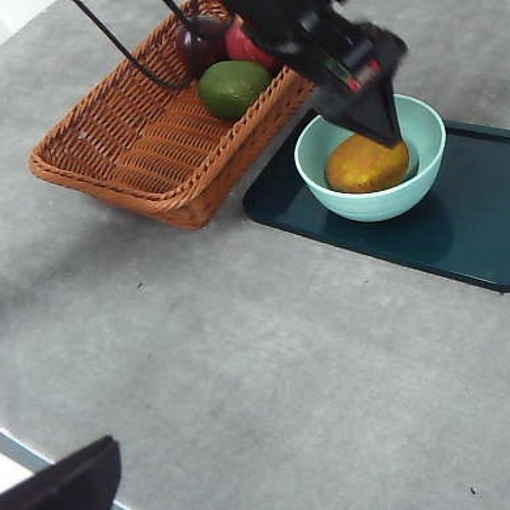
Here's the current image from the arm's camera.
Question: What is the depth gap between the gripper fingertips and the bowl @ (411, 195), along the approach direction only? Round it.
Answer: 35 centimeters

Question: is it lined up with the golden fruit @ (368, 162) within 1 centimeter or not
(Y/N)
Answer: N

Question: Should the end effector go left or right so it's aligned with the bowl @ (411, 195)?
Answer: right

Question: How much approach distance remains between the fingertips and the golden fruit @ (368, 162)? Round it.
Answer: 37 centimeters

